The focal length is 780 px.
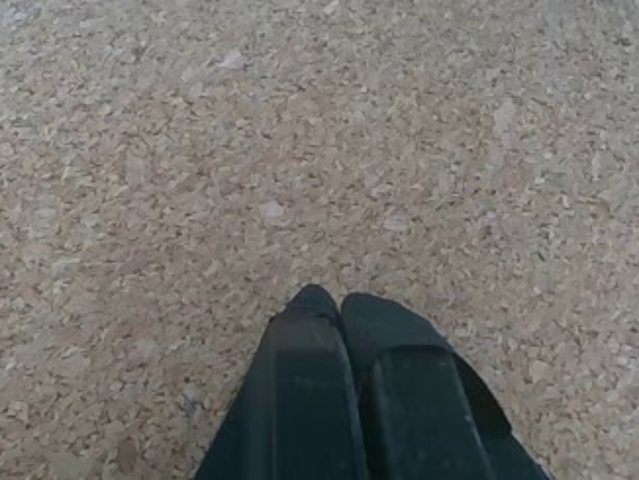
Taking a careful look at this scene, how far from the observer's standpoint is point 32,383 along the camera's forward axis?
0.099m

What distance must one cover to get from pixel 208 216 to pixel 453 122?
0.153 ft

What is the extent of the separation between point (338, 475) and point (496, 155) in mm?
80

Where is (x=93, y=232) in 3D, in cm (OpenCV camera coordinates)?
(-3.4, -0.1, 11.5)

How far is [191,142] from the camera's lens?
0.128 metres

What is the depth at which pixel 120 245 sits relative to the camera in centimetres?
11.4

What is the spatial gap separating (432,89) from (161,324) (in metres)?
0.067

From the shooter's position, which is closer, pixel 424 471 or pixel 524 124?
pixel 424 471

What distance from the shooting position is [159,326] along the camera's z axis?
10.6 centimetres

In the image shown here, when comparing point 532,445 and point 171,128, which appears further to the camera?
point 171,128

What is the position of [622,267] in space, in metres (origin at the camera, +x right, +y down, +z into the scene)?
(0.045, 0.004, 0.119)

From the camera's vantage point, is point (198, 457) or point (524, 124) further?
point (524, 124)

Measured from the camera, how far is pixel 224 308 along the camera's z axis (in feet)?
0.356

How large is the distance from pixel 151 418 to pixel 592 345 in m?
0.062

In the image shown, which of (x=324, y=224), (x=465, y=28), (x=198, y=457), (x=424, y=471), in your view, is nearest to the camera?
(x=424, y=471)

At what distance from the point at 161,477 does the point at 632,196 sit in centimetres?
8.6

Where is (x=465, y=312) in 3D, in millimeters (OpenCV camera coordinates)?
(21, 10, 112)

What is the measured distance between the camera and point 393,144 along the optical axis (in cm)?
13.1

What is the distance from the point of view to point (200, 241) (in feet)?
0.379

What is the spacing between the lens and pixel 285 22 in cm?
14.9

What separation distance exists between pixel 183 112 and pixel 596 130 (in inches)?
2.82

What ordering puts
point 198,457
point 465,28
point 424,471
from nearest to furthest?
point 424,471, point 198,457, point 465,28

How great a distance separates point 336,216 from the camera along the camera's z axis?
0.121 meters
